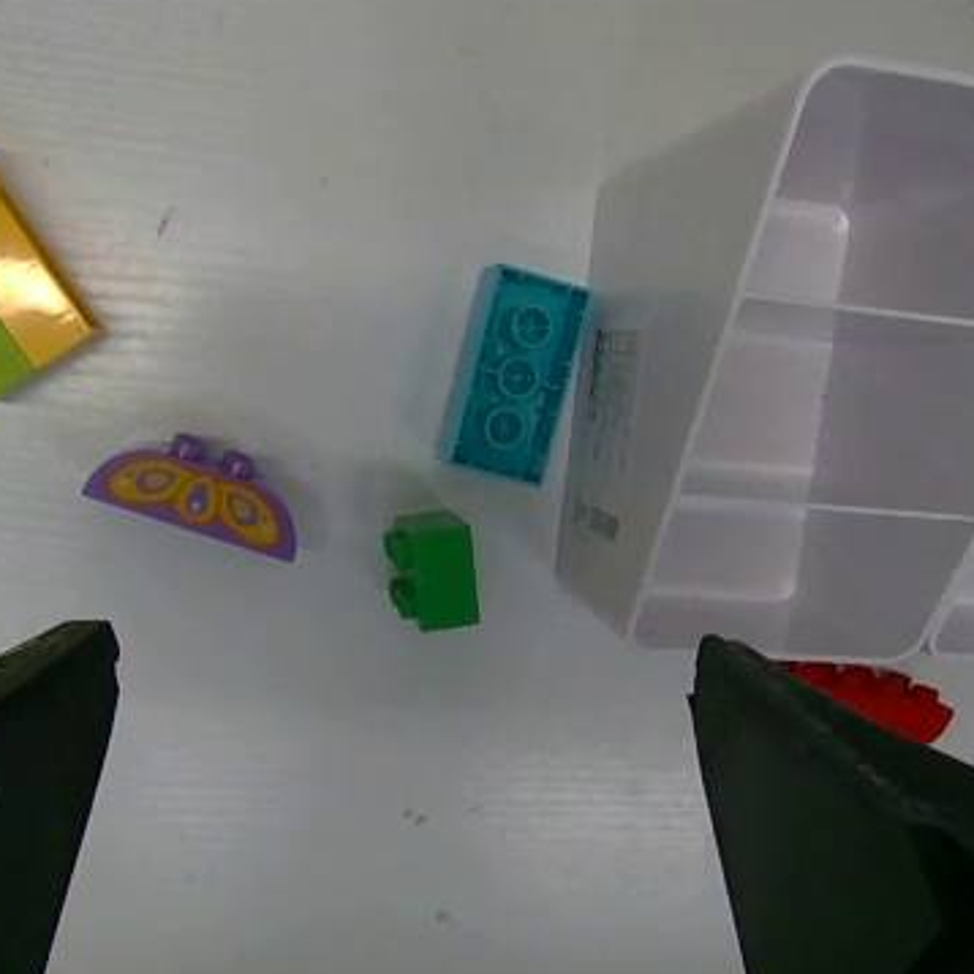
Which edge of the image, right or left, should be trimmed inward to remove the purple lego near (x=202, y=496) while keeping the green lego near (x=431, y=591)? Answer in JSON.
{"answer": "left"}

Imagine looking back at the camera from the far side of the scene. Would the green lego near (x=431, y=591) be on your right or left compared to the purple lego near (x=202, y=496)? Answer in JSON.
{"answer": "left"}

